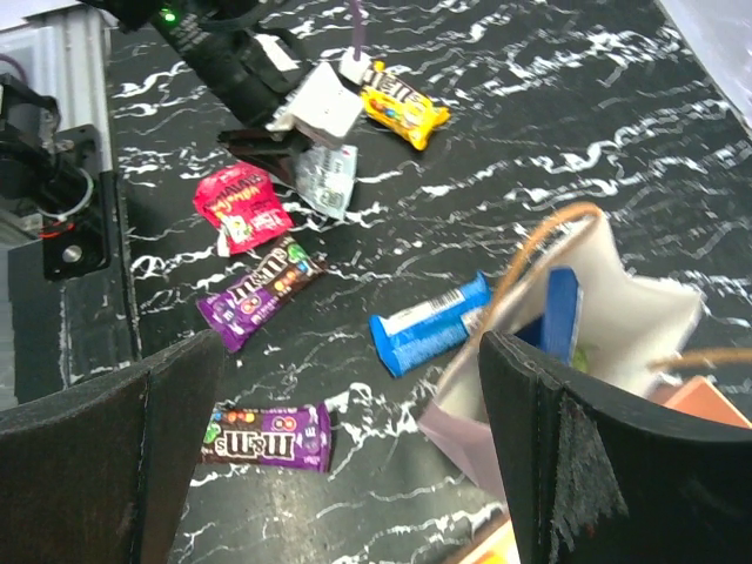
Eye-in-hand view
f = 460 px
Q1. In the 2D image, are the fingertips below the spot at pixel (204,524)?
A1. no

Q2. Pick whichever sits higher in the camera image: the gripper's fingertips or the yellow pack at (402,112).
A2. the yellow pack at (402,112)

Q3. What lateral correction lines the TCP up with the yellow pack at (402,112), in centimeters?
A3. 4.4 right

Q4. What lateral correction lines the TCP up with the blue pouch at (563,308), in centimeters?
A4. 12.2 right

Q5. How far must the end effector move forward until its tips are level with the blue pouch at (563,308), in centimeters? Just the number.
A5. 8.2

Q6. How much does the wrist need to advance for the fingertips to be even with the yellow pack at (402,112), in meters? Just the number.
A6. 0.398

